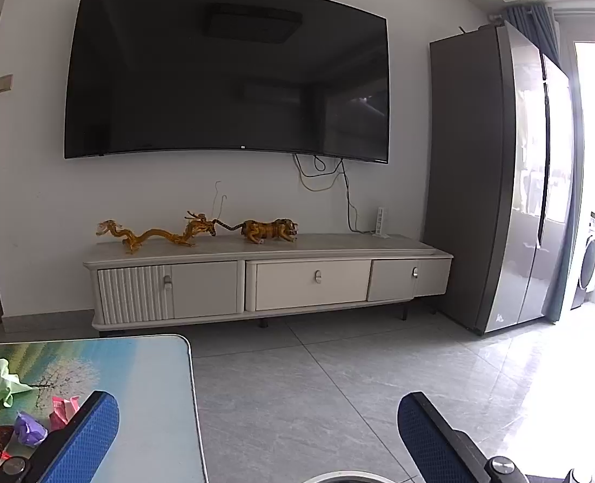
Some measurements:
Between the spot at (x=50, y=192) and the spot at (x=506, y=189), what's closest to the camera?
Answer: The spot at (x=50, y=192)
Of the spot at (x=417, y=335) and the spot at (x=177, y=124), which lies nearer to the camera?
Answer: The spot at (x=177, y=124)
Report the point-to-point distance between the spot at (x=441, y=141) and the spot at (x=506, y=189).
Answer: ~0.55 m
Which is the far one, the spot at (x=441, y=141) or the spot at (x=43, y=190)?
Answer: The spot at (x=441, y=141)
